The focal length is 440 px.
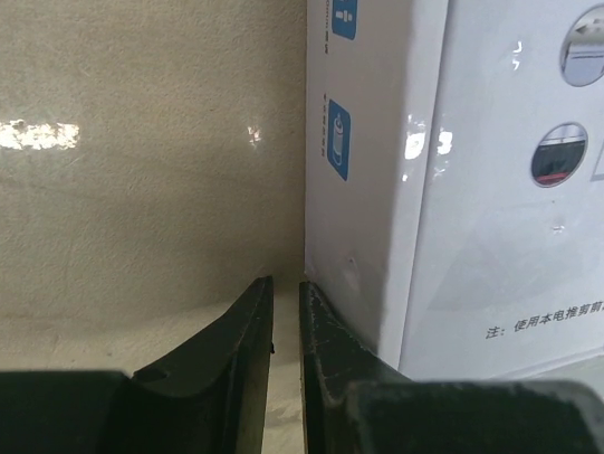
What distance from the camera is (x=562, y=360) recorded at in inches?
5.25

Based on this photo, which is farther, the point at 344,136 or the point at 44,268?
the point at 44,268

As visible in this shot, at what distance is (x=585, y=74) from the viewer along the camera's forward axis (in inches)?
3.28

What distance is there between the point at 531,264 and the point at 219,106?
0.302 ft

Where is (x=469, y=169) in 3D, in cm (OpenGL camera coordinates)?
(3.4, 1.2, -8.8)

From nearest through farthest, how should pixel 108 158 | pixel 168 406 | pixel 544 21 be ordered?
pixel 168 406
pixel 544 21
pixel 108 158

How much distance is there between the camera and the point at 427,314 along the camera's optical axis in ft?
0.345

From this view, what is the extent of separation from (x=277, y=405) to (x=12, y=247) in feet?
0.387

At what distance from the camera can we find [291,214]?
0.143 m

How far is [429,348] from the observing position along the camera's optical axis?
11.2 centimetres

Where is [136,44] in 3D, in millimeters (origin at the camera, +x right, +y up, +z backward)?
(-41, 45, -107)

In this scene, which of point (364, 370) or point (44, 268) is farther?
point (44, 268)

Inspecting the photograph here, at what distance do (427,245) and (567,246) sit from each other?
0.138 ft

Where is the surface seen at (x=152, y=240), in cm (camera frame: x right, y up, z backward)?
(-4.6, -0.4, -13.4)

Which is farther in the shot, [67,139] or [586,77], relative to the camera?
[67,139]

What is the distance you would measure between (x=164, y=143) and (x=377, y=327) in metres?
0.075

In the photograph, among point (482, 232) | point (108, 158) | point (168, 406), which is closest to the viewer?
point (168, 406)

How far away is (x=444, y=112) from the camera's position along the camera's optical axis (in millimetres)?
80

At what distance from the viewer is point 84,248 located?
0.129 meters

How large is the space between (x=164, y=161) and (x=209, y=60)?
3.1 cm

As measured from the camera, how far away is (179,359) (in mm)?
82

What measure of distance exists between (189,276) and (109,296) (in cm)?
2.5

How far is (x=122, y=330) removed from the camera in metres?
0.146
